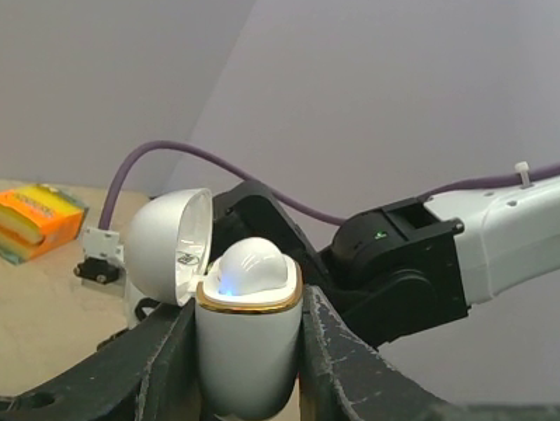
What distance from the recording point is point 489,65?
0.75 metres

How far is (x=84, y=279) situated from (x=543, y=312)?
59.6 cm

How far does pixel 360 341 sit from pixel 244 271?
28 mm

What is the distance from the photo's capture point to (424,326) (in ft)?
1.01

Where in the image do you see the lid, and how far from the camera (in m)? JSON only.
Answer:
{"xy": [164, 244], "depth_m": 0.109}

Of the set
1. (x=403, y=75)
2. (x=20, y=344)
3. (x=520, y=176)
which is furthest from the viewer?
(x=403, y=75)

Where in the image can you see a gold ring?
(249,309)

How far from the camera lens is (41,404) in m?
0.07

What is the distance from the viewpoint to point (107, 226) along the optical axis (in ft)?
1.24

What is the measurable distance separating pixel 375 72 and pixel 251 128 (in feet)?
0.78

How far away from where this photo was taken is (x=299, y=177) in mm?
905

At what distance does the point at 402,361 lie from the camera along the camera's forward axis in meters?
0.81

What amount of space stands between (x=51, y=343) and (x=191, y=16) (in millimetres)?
567

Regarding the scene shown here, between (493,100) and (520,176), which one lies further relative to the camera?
(493,100)

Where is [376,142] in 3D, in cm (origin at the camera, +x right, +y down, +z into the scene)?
(14.8, -10.4, 83.8)

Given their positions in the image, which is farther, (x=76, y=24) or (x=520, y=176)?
(x=76, y=24)

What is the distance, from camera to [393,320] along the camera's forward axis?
11.88 inches

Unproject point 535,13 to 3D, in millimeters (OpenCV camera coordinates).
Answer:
(341, -264, 725)

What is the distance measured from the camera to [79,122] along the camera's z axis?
0.82 m
